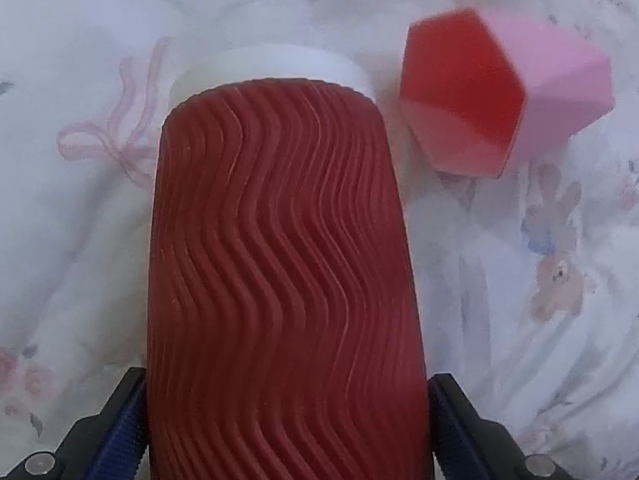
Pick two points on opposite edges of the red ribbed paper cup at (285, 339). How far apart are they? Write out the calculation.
Actual size ~ 6.2 cm
Edges: (148, 347), (419, 332)
Size in pixels = sqrt((419 - 148)**2 + (347 - 332)**2) = 271 px
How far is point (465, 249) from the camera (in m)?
0.173
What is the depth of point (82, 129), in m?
0.144
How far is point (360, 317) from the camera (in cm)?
8.5
